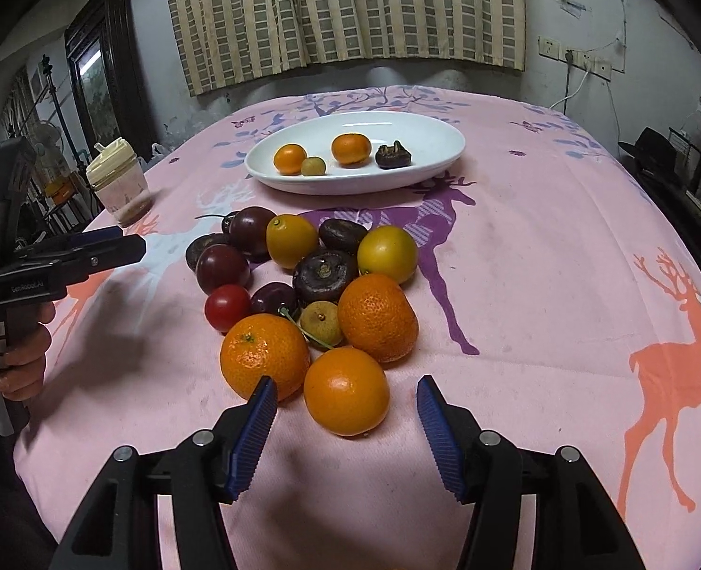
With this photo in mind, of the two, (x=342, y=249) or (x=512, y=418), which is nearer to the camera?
(x=512, y=418)

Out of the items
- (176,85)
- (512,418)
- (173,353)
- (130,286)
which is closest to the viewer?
(512,418)

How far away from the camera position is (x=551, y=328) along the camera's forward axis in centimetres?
14.6

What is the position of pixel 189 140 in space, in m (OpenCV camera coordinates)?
(-0.385, -0.359, 0.563)

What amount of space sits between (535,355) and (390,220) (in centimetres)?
15.3

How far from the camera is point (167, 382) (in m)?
0.153

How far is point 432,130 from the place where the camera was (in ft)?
1.119

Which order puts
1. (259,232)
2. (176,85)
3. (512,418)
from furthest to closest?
1. (176,85)
2. (259,232)
3. (512,418)

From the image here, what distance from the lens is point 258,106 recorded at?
0.663 m

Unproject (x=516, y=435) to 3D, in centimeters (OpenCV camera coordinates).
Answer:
(8.0, 7.0, 10.8)

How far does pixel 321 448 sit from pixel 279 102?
800 millimetres

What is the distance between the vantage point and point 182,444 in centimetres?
6.3

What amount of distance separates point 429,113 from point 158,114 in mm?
1611

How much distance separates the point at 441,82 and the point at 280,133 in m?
0.907

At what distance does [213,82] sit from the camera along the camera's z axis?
3.095 feet

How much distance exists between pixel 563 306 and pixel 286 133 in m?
0.394

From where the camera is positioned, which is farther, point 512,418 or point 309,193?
point 309,193

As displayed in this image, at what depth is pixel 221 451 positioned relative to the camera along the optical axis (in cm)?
6.6

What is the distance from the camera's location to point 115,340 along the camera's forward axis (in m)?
0.184

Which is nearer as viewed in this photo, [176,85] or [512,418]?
[512,418]

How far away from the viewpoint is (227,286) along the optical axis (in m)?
0.171

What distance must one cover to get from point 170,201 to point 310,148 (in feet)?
0.683

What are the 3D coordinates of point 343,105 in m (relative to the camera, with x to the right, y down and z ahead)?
(-0.015, -0.386, 0.540)
